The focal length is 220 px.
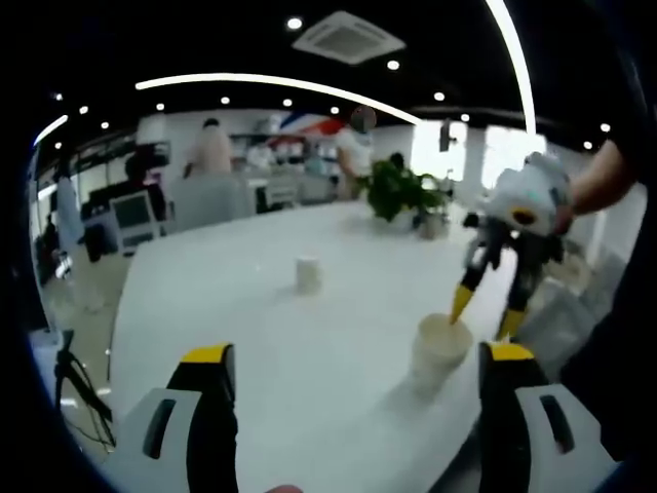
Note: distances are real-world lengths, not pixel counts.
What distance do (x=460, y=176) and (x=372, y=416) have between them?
226.96 inches

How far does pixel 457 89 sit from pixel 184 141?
19.202 feet

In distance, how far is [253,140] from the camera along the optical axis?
4.325 m

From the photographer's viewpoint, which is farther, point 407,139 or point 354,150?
point 407,139

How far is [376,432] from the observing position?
20.2cm

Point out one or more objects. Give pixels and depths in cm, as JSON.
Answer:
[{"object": "white table", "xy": [256, 328], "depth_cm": 36.4}, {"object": "potted plant", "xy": [400, 190], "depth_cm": 79.8}, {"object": "white paper cup", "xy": [439, 349], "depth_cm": 21.1}]

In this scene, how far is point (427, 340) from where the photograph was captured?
0.741ft

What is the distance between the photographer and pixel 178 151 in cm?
319.1

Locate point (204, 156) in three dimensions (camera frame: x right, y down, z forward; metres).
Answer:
(-1.575, -1.033, 1.802)

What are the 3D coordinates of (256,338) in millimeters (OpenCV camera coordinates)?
(-167, 151, 340)

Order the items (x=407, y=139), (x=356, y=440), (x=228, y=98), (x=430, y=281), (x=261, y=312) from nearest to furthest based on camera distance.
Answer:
(x=356, y=440)
(x=261, y=312)
(x=430, y=281)
(x=228, y=98)
(x=407, y=139)

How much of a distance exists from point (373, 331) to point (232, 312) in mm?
285

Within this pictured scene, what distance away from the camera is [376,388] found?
0.882 feet

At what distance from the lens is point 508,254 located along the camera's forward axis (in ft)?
2.598

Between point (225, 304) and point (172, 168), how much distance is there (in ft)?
15.964

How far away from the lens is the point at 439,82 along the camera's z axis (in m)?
3.086

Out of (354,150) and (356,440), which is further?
(354,150)

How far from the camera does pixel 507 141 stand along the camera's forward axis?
3.700 m
